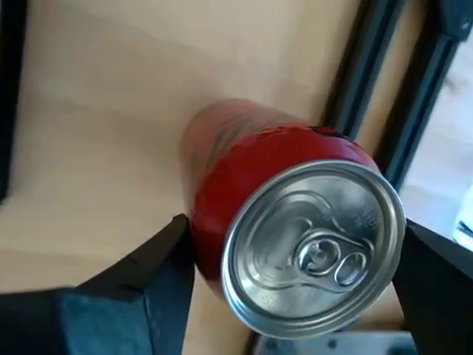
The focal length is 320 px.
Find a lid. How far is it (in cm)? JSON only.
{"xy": [311, 254], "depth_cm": 9.0}
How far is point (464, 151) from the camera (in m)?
0.256
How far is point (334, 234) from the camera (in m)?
0.089
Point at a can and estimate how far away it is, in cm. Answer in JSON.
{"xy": [298, 221], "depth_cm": 8.7}
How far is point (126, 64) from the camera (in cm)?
17.8
